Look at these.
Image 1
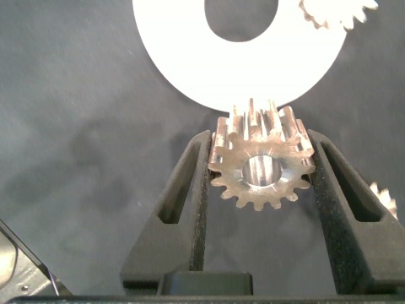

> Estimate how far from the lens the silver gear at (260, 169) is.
Approximately 0.105 m
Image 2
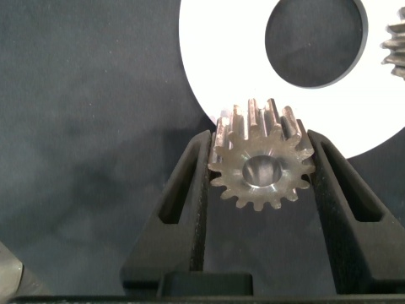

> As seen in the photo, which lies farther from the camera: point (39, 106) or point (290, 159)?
Point (39, 106)
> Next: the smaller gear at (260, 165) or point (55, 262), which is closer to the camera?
The smaller gear at (260, 165)
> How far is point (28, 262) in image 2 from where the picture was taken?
Approximately 0.231 m
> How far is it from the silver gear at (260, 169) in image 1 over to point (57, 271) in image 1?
Approximately 0.245 m
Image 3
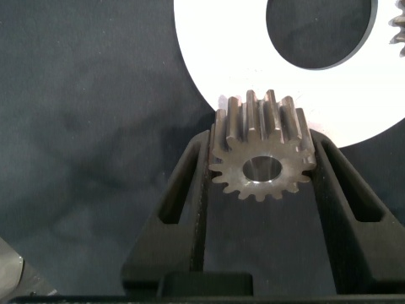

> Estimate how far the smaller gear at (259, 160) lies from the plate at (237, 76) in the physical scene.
Approximately 0.056 m
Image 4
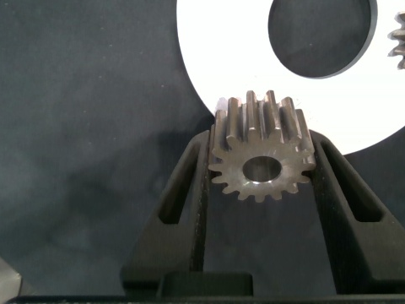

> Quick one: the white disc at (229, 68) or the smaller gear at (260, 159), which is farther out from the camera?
The white disc
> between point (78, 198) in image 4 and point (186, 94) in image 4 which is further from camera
Point (78, 198) in image 4
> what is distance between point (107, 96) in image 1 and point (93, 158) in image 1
Approximately 0.051 m
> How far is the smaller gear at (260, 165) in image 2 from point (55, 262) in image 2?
Approximately 0.200 m
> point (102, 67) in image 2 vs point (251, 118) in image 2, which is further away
Point (102, 67) in image 2
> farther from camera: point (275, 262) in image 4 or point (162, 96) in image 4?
Point (275, 262) in image 4
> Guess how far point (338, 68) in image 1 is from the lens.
Approximately 0.178 m
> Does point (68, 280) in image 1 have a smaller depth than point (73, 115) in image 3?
Nope
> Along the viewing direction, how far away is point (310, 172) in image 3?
Approximately 0.105 m
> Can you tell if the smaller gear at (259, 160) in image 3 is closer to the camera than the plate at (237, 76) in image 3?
Yep
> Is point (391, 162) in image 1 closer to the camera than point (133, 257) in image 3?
Nope
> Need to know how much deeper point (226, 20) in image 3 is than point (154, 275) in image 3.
Approximately 0.065 m
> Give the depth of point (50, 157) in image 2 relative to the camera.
Approximately 0.191 m
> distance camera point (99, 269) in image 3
Approximately 0.219 m
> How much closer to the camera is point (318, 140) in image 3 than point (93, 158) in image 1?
0.120 m
